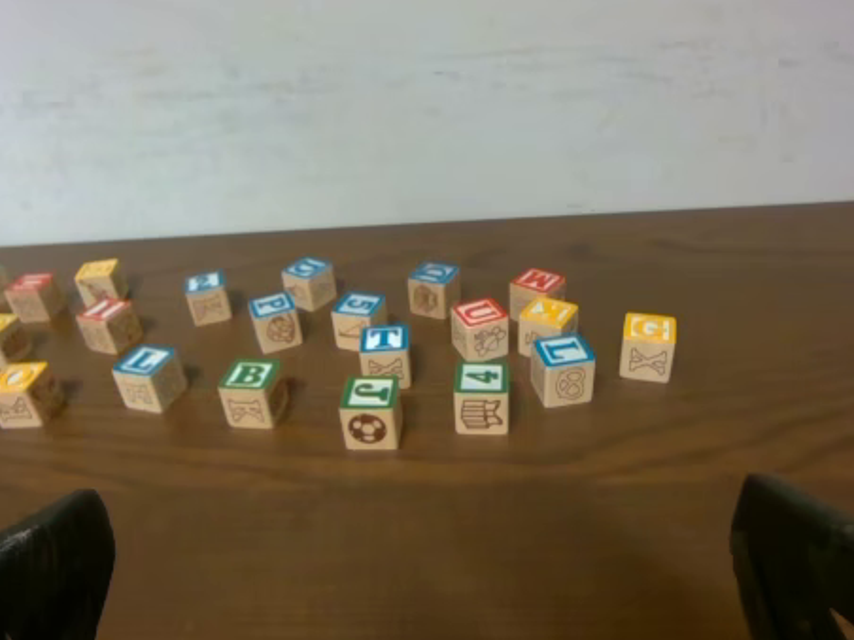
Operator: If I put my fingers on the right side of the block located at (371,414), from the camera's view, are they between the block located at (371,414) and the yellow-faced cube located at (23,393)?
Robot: no
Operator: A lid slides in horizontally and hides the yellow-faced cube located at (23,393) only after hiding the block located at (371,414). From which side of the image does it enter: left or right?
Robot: right
